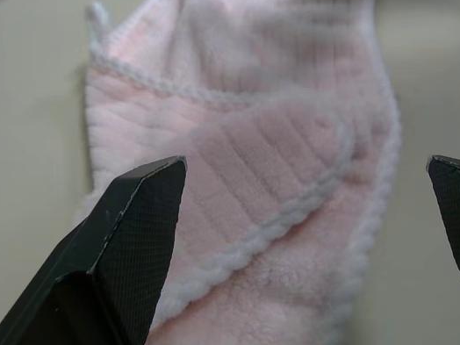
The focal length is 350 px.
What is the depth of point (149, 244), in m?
0.075
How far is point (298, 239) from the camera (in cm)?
14.3
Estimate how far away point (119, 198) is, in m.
0.069
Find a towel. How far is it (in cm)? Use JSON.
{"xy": [246, 70], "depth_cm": 22.9}
